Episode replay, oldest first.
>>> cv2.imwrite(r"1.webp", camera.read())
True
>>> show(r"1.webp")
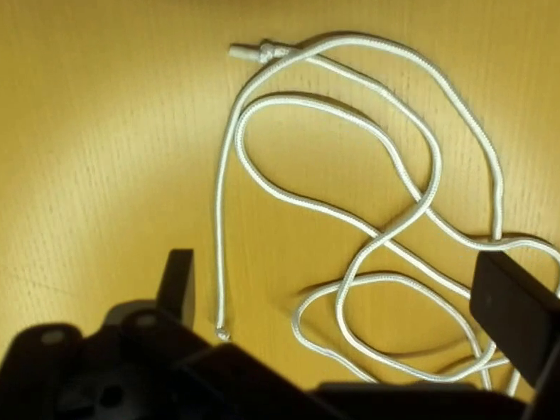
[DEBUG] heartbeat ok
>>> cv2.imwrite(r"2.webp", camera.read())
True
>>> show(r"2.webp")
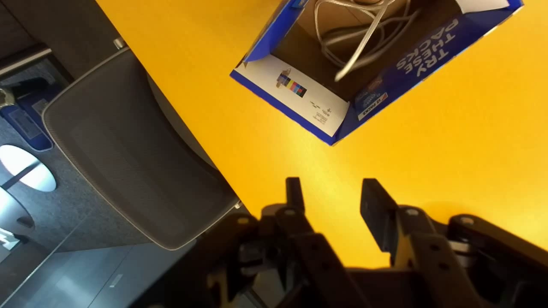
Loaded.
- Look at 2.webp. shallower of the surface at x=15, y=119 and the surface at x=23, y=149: surface at x=15, y=119
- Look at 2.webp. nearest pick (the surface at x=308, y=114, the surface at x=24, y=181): surface at x=308, y=114
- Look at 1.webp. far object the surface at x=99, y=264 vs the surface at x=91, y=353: surface at x=99, y=264
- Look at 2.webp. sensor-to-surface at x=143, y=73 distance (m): 0.767
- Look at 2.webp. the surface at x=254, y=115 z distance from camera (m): 0.715
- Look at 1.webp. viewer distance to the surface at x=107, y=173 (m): 0.364
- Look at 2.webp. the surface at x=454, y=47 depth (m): 0.325
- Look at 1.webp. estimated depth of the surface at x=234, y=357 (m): 0.095
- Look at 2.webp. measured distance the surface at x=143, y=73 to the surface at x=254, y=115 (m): 0.300
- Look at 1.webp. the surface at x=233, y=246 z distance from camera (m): 0.398
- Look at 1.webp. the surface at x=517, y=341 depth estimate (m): 0.142
